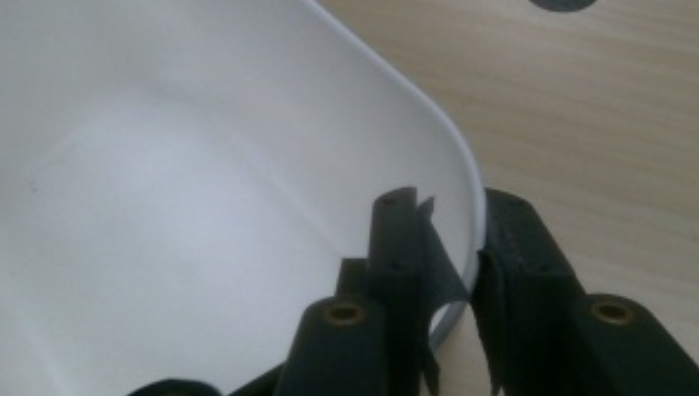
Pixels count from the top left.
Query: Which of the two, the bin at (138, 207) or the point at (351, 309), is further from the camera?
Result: I'd go with the bin at (138, 207).
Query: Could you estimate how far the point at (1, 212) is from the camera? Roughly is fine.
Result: About 28cm from the camera.
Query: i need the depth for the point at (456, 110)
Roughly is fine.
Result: Close to 28cm.
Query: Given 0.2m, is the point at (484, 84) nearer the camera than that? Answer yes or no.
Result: No.
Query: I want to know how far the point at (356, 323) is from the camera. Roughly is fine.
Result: Roughly 7cm.
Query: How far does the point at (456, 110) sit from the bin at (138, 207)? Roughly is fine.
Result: Somewhere around 17cm.
